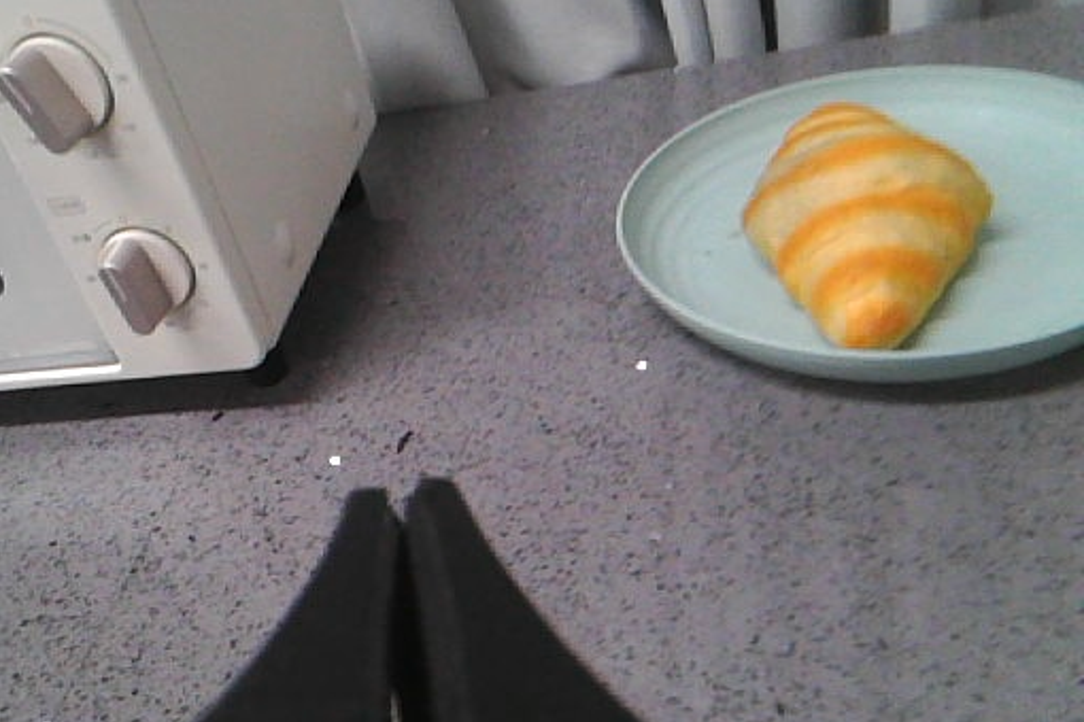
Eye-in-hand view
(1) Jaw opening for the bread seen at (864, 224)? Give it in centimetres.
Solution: 8 centimetres
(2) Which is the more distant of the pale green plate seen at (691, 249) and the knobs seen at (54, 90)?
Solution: The pale green plate
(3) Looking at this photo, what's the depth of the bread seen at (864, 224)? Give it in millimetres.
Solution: 361 millimetres
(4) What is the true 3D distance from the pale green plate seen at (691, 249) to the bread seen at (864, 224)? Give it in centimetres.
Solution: 9 centimetres
